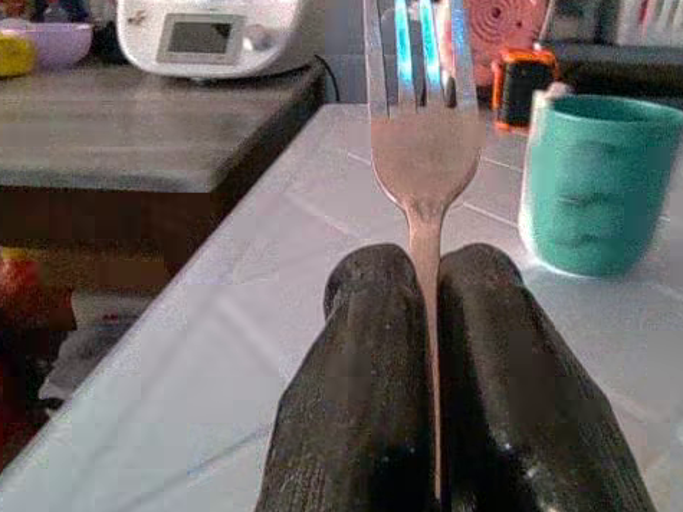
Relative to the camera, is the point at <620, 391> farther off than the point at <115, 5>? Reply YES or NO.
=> NO.
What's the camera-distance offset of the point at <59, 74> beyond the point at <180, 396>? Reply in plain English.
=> Estimated 0.714 m.
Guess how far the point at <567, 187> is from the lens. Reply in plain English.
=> Depth: 0.303 m.
